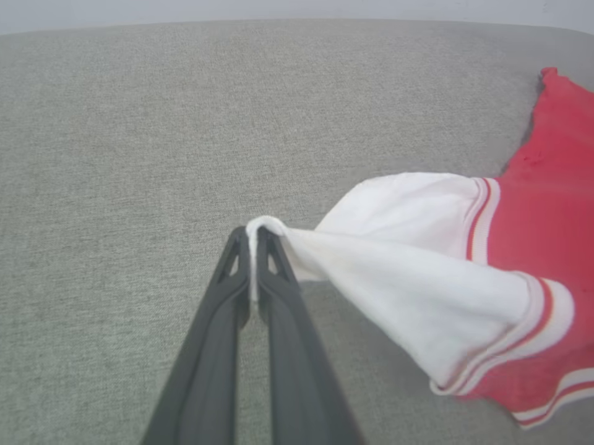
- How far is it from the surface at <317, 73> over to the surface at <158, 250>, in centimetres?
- 22.0 cm.
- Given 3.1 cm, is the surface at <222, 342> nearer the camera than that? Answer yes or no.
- No.
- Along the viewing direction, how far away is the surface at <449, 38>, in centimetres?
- 37.4 cm.
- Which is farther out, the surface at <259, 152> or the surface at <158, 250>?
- The surface at <259, 152>.
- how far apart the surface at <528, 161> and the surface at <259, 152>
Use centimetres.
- 21.1 cm.
